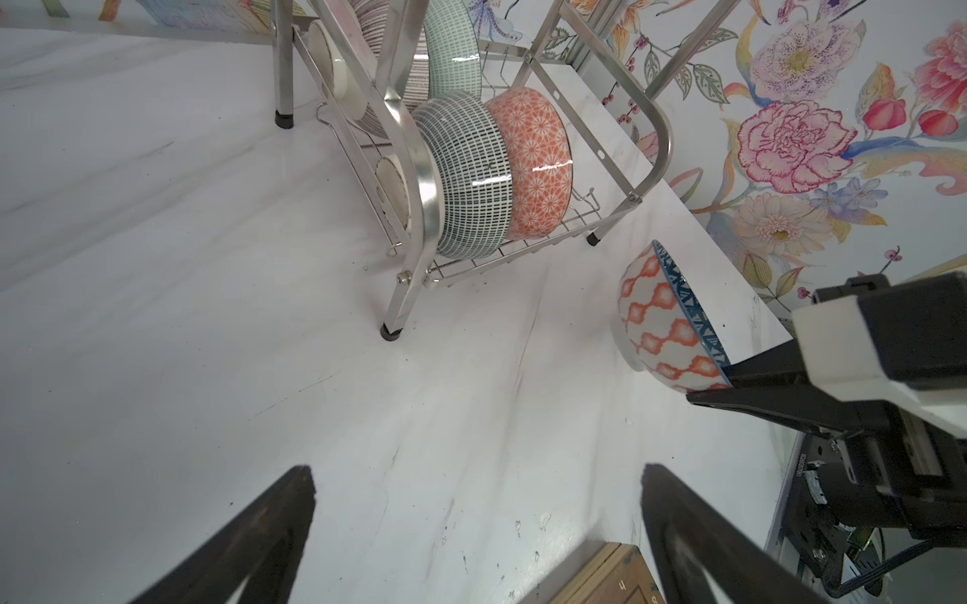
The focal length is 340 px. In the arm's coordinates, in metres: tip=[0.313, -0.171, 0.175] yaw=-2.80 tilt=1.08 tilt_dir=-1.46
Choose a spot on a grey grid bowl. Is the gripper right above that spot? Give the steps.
Grey grid bowl: at (455, 122)
Going straight down, the gripper lands at: (376, 509)
Offset right in the picture ~ -0.005 m, after correcting for the viewing angle (in raw pixels, the point is right of the landing spot)
Offset up in the picture ~ 0.185 m
Picture right, in the arm's axes = (cos(yaw), sin(yaw)) = (cos(-2.80), sin(-2.80)) = (-0.942, -0.335)
Picture up, in the arm's axes = (-sin(yaw), cos(yaw)) = (0.335, -0.942)
Move = offset right * picture right + offset up * picture up = -0.005 * (-0.942, -0.335) + 0.185 * (0.335, -0.942) = (0.067, -0.173) m
Target = tip + move = (0.313, -0.171) + (0.067, -0.173) = (0.380, -0.344) m
Length of the move = sqrt(0.067**2 + (-0.173)**2) = 0.186 m
Lined up (within 0.02 m)? 0.186 >= 0.02, so no
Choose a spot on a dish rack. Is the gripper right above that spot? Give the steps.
Dish rack: at (428, 271)
Going straight down, the gripper lands at: (376, 509)
Offset right in the picture ~ -0.001 m
Offset up in the picture ~ 0.118 m
Picture right, in the arm's axes = (cos(yaw), sin(yaw)) = (cos(-2.80), sin(-2.80)) = (-0.942, -0.335)
Picture up, in the arm's axes = (-sin(yaw), cos(yaw)) = (0.335, -0.942)
Move = offset right * picture right + offset up * picture up = -0.001 * (-0.942, -0.335) + 0.118 * (0.335, -0.942) = (0.040, -0.111) m
Target = tip + move = (0.313, -0.171) + (0.040, -0.111) = (0.353, -0.282) m
Length of the move = sqrt(0.040**2 + (-0.111)**2) = 0.118 m
Lined up (within 0.02 m)? 0.118 >= 0.02, so no
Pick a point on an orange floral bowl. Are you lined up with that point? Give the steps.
Orange floral bowl: at (525, 116)
Going straight down, the gripper lands at: (376, 509)
Offset right in the picture ~ 0.045 m
Offset up in the picture ~ 0.219 m
Picture right, in the arm's axes = (cos(yaw), sin(yaw)) = (cos(-2.80), sin(-2.80)) = (-0.942, -0.335)
Picture up, in the arm's axes = (-sin(yaw), cos(yaw)) = (0.335, -0.942)
Move = offset right * picture right + offset up * picture up = 0.045 * (-0.942, -0.335) + 0.219 * (0.335, -0.942) = (0.031, -0.221) m
Target = tip + move = (0.313, -0.171) + (0.031, -0.221) = (0.344, -0.392) m
Length of the move = sqrt(0.031**2 + (-0.221)**2) = 0.223 m
Lined up (within 0.02 m)? 0.223 >= 0.02, so no
